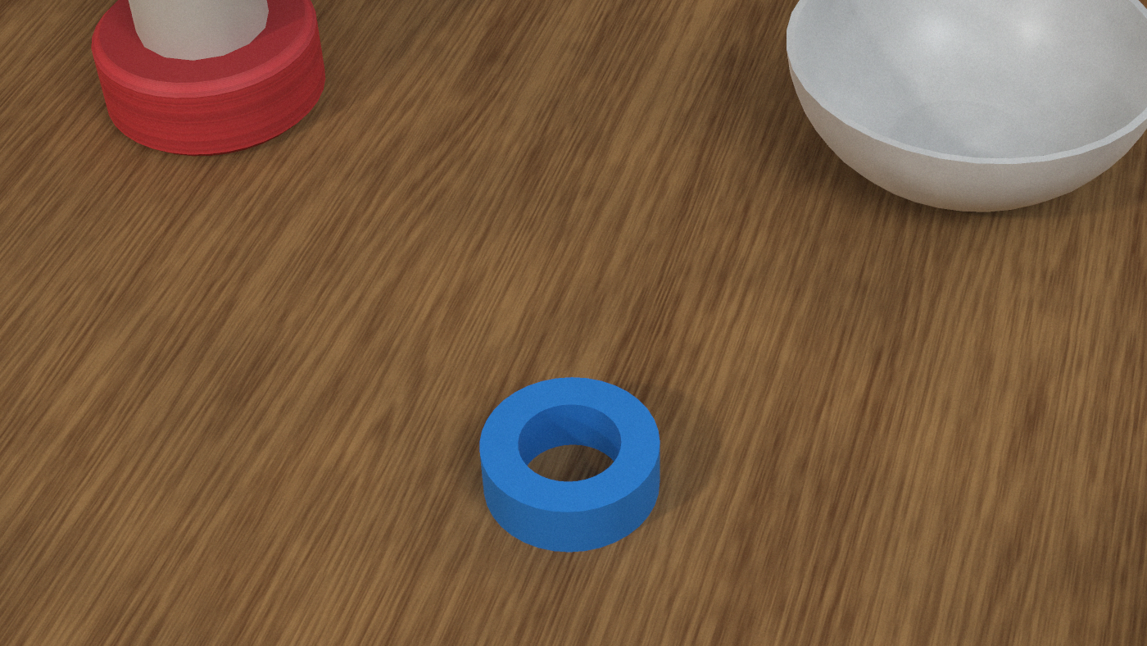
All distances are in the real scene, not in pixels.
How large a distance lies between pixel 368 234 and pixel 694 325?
12.8cm

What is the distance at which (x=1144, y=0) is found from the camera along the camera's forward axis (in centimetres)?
189.7

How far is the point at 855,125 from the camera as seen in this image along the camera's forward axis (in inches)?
23.99

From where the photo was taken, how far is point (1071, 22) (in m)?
0.682

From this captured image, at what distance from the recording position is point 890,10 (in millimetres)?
695

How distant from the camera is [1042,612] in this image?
52.2cm

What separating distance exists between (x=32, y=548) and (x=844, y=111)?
0.334 metres

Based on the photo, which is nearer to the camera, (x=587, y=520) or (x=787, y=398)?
(x=587, y=520)

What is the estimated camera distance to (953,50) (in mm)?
700

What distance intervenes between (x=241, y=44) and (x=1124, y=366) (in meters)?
0.343

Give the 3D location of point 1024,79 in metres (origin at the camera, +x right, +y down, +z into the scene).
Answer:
(0.175, -0.094, 0.690)

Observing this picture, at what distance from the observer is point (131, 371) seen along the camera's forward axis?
605mm

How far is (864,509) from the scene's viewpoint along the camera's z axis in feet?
1.810

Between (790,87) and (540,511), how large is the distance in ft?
0.820

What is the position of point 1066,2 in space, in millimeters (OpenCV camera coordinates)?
(189, -123, 681)

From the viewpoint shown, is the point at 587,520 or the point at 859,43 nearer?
the point at 587,520

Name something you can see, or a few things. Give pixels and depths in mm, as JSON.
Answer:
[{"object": "bowl", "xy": [973, 93], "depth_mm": 693}]

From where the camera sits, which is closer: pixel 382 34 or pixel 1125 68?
pixel 1125 68
